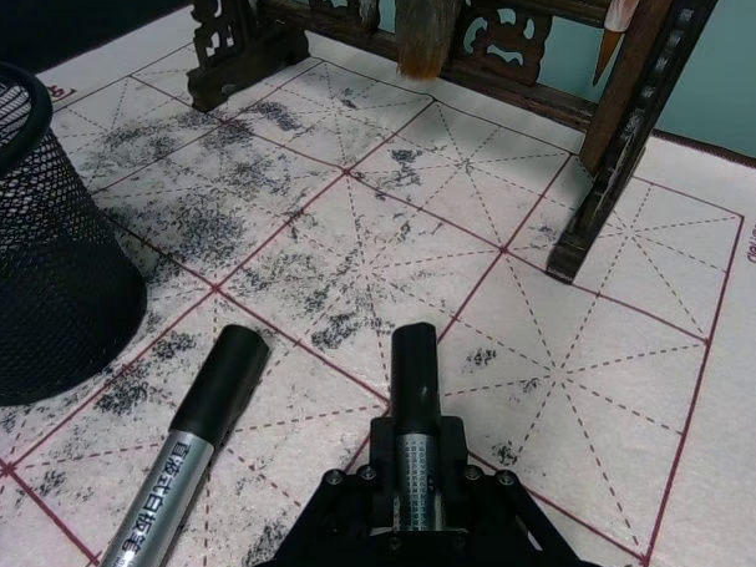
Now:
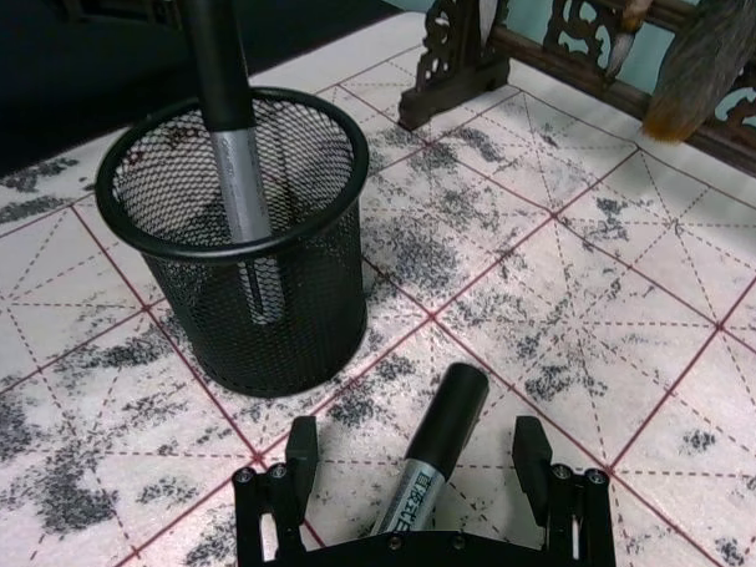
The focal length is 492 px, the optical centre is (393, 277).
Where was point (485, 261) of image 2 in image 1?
[272, 224]
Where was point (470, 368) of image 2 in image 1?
[243, 330]
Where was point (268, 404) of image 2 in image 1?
[26, 410]
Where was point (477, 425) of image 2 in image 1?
[259, 386]
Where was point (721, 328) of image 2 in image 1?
[505, 251]
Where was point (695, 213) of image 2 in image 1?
[485, 151]
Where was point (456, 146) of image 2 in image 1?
[253, 120]
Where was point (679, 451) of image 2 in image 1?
[462, 371]
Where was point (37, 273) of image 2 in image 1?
out of view
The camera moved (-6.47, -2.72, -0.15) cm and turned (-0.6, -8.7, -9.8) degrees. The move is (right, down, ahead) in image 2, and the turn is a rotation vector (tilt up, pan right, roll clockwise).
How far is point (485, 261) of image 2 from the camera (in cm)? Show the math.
Match in image 1: (272, 224)
Lens distortion: small
With the camera's turn undone = (272, 224) rotated by (0.6, 8.7, 9.8) degrees = (359, 207)
Parallax in x = 359 - 485 = -126 px
Pixels from centre = 359 - 393 = -34 px
Depth = (focal length * move right - pixels from centre * move ahead) / parallax = (492 * (-6.47) - (-34) * (-0.15)) / (-126) = (-3183.24 - 5.1) / (-126) = -3188.34 / (-126) = 25.3 cm
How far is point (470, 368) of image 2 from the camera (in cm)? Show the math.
Match in image 1: (243, 330)
Lens distortion: small
With the camera's turn undone = (243, 330) rotated by (0.6, 8.7, 9.8) degrees = (315, 304)
Parallax in x = 315 - 470 = -155 px
Pixels from centre = 315 - 393 = -78 px
Depth = (focal length * move right - pixels from centre * move ahead) / parallax = (492 * (-6.47) - (-78) * (-0.15)) / (-155) = (-3183.24 - 11.7) / (-155) = -3194.94 / (-155) = 20.6 cm
